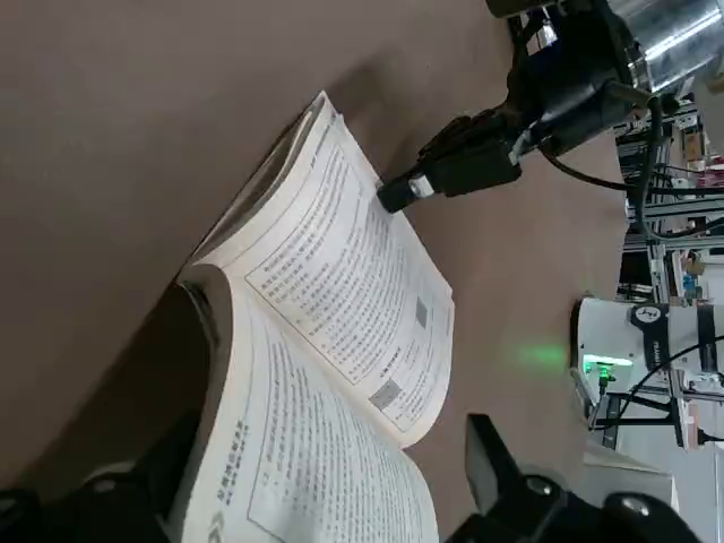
**Quick one: depth of point (x=264, y=501)?**
13.2 cm

**Depth-wise, point (x=75, y=364) or the open book at pixel (x=338, y=273): which comes first?**
point (x=75, y=364)

**how far away is point (x=594, y=407) from the camera in this shot**
88.7 cm

**camera to point (x=85, y=471) distance pls**
19.1 cm

